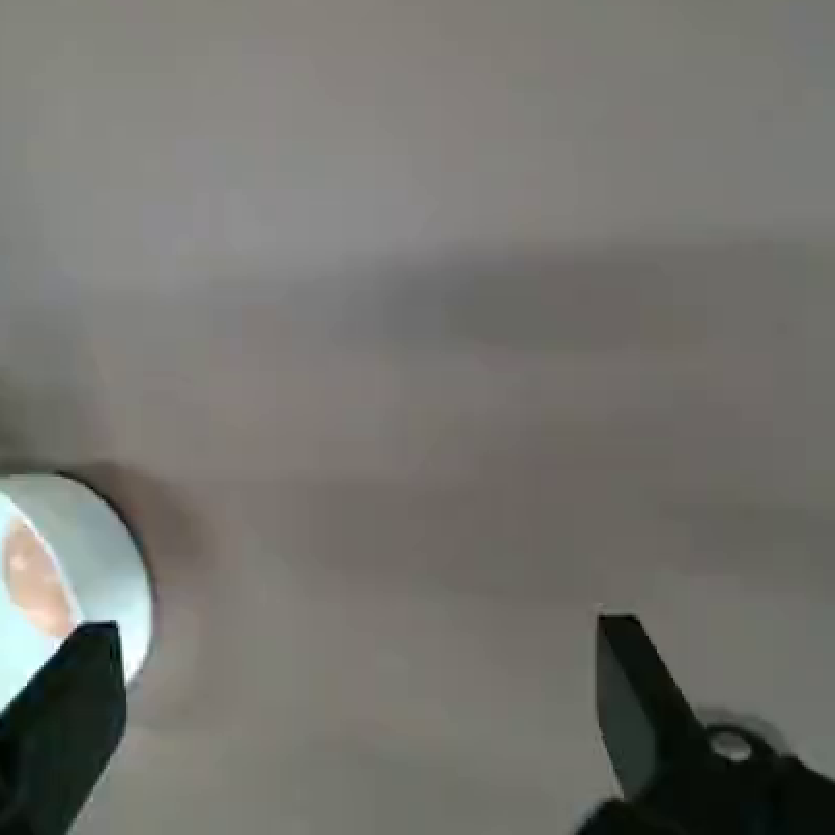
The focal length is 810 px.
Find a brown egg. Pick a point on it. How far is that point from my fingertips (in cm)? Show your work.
Where the fingertips would meet: at (367, 622), depth: about 15.6 cm
Brown egg: at (32, 581), depth: about 37.4 cm
Ahead = object depth - fingertip depth = 37.4 - 15.6 = 21.8 cm
Right of the fingertips: about -16.9 cm
Down from the fingertips: about 5.8 cm
Straight-line distance = sqrt(ahead^2 + right^2 + down^2) = sqrt(21.8^2 + (-16.9)^2 + 5.8^2) = 28.2 cm
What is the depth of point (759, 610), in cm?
23.0
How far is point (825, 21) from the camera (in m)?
0.210
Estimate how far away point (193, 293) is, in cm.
31.6
